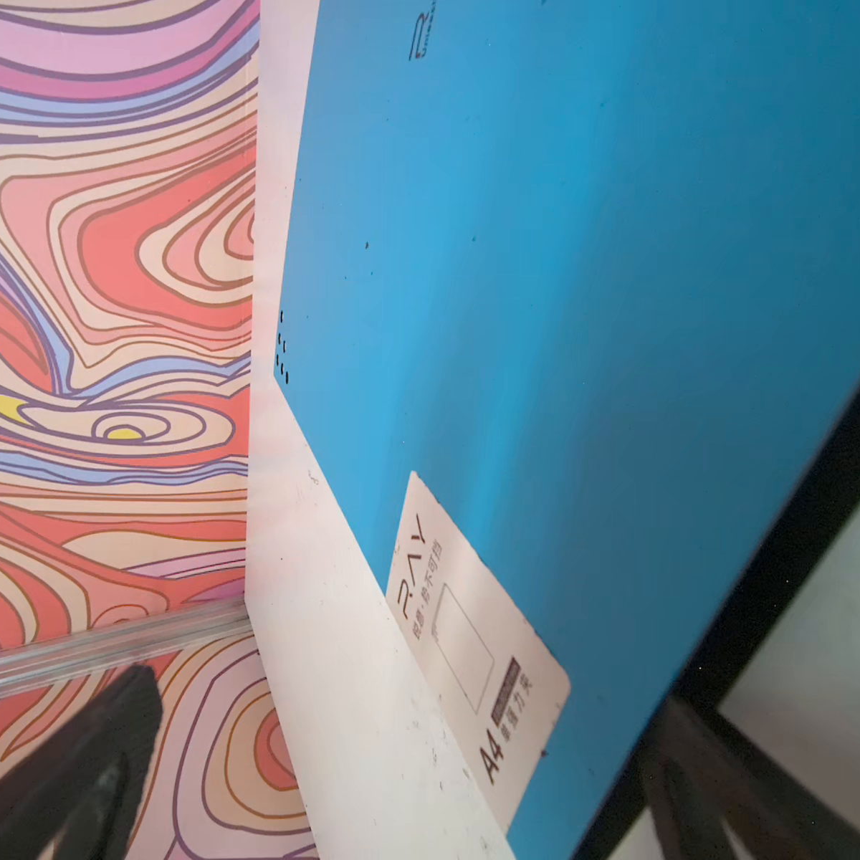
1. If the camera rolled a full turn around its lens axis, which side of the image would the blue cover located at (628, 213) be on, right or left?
right
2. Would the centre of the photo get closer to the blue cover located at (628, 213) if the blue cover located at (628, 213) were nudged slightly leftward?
yes
